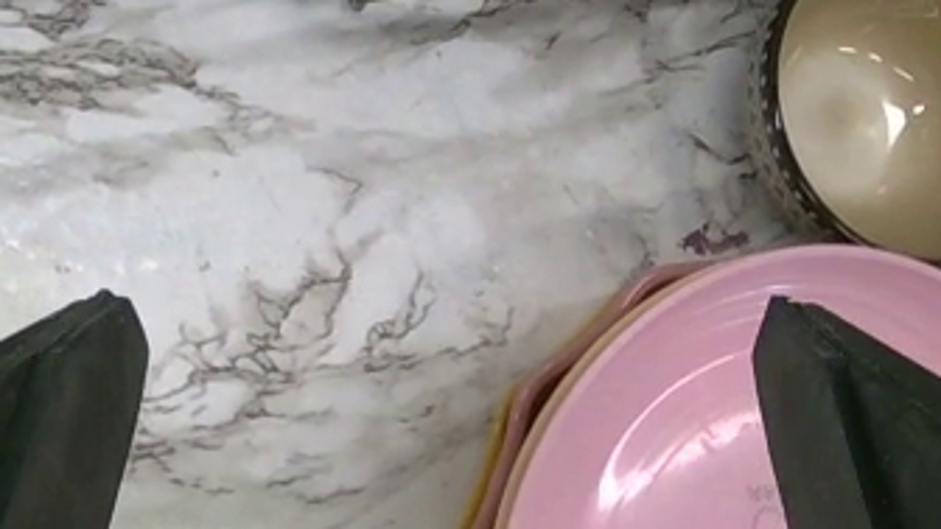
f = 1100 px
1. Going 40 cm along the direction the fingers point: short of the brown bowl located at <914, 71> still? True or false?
False
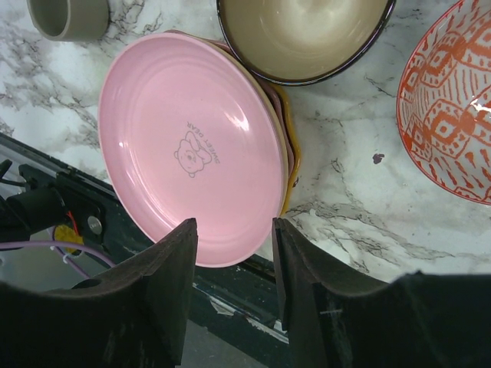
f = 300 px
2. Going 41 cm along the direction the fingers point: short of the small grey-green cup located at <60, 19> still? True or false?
False
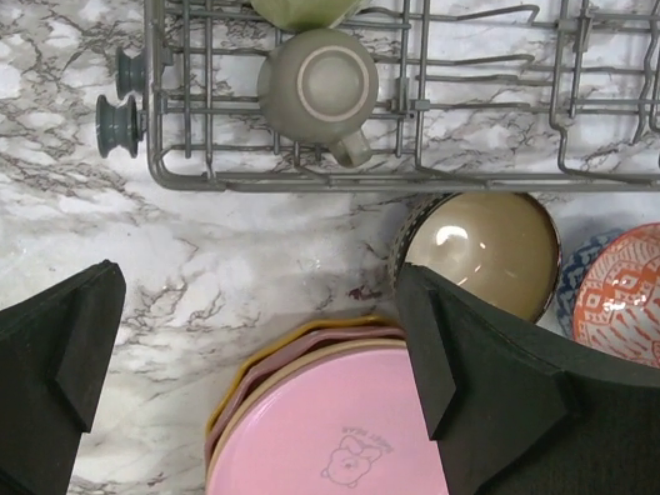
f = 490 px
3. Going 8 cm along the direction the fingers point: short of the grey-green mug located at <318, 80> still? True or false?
True
